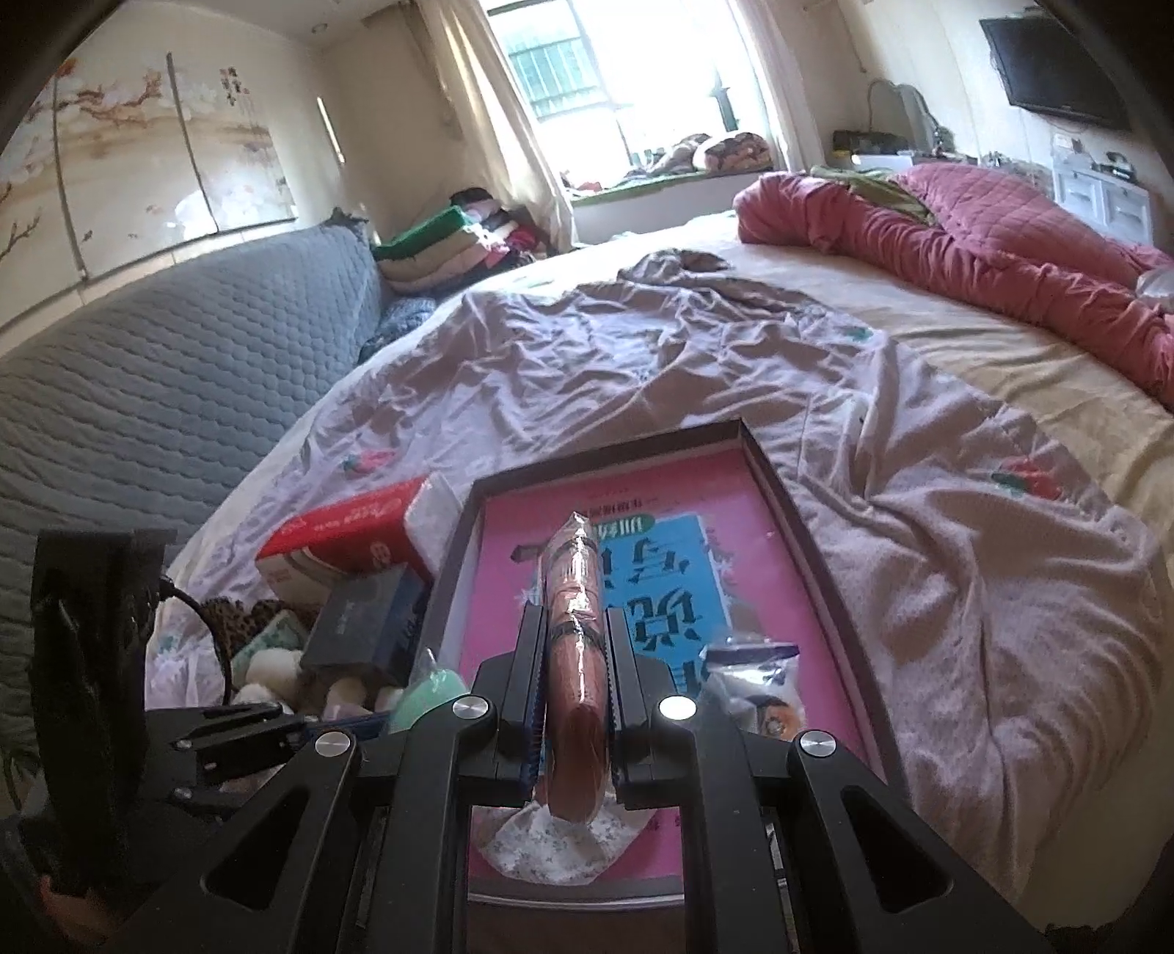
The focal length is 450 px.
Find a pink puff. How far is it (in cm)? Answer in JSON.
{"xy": [577, 646], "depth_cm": 9.5}
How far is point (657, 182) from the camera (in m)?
2.386
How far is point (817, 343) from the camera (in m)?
0.443
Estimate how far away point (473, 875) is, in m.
0.152
